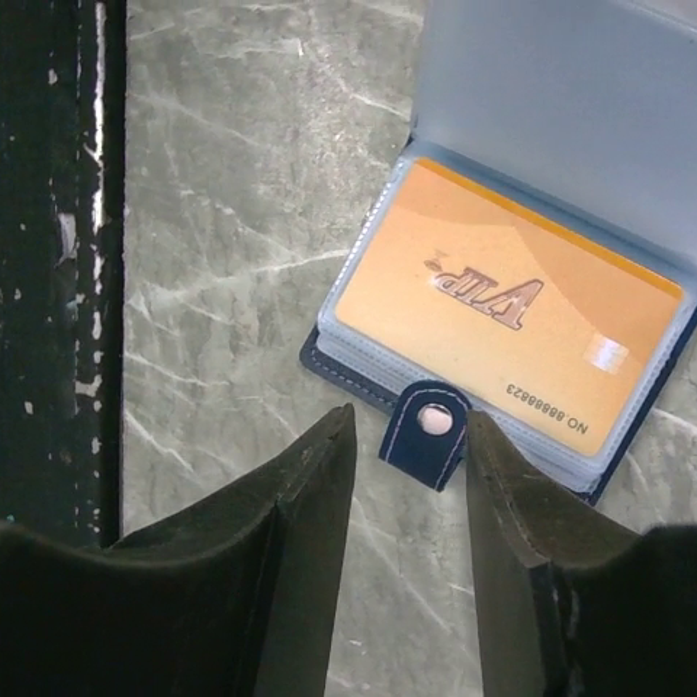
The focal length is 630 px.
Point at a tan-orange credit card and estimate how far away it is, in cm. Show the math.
Position in the image: (524, 312)
Edges: (375, 234), (640, 375)
Size in the image = √((640 - 375)² + (375 - 234)²) = 300 px
Physical size ≈ 8.6 cm
Depth = focal length × physical size / size in the image = 630 × 8.6 / 300 = 18.1 cm
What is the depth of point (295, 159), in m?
0.207
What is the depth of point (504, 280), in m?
0.180
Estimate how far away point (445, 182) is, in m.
0.183
